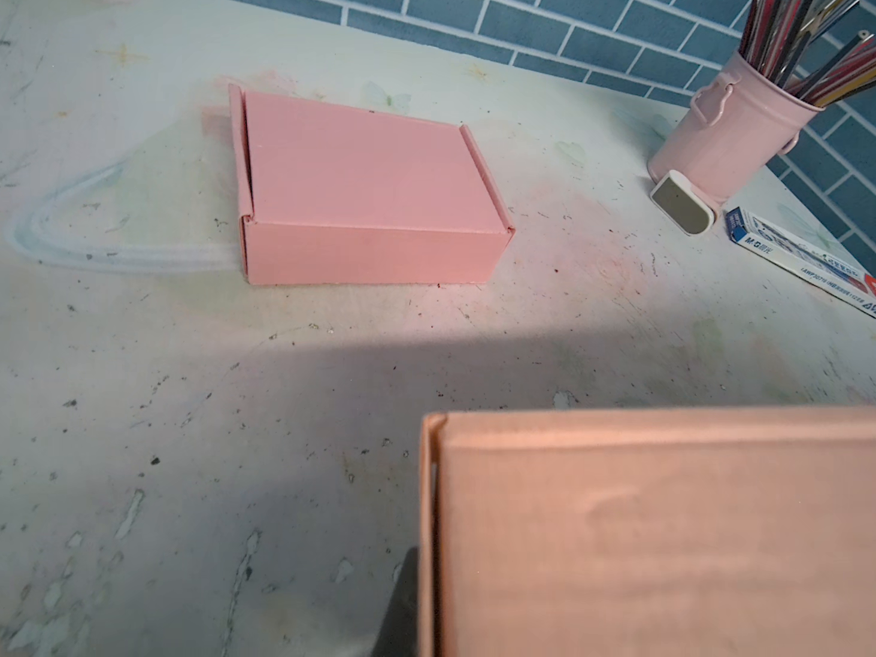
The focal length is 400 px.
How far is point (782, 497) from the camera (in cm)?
6.0
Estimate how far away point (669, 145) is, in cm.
43.5
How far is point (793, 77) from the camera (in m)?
0.352
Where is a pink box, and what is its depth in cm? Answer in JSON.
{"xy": [368, 194], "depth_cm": 22.3}
